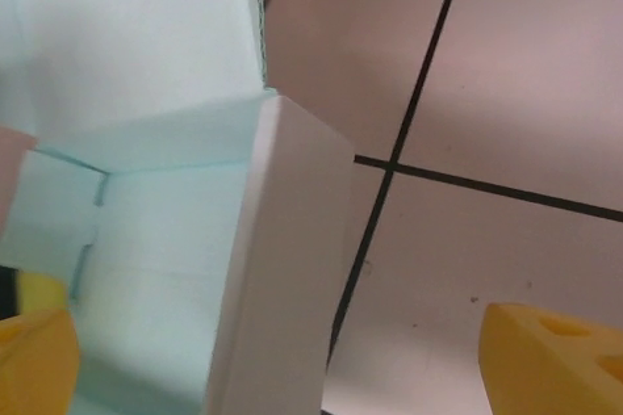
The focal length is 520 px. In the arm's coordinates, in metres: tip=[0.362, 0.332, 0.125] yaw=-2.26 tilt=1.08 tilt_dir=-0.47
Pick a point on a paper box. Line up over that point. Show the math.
Paper box: pixel (182, 195)
Spot straight below the gripper: (397, 401)
Error right in the image ≈ -0.070 m
Error up in the image ≈ 0.077 m
Image right, in the arm's axes = (cos(yaw), sin(yaw)) = (cos(-2.26), sin(-2.26)) = (-0.636, -0.772)
Image up, in the arm's axes = (-sin(yaw), cos(yaw)) = (0.772, -0.636)
Move = error right · image right + error up · image up = -0.070 · (-0.636, -0.772) + 0.077 · (0.772, -0.636) = (0.104, 0.005) m
New position = tip + move = (0.362, 0.332) + (0.104, 0.005) = (0.466, 0.337) m
Length of the move = √(0.104² + 0.005²) = 0.104 m
Lined up already (within 0.02 m)? 0.104 ≥ 0.02, so no
